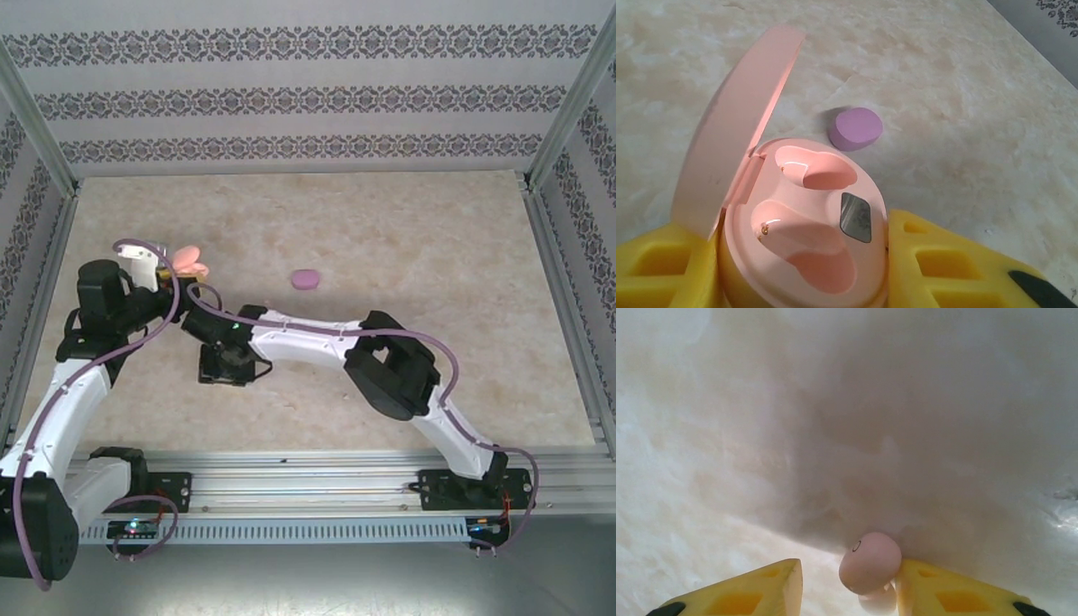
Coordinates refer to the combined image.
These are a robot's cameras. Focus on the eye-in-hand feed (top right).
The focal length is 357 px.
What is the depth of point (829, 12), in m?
0.53
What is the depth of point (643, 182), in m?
0.29
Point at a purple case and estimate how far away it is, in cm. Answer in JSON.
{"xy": [856, 128], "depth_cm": 37.3}
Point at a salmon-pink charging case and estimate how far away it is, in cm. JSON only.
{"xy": [808, 225], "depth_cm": 8.3}
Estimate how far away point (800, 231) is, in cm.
8.3
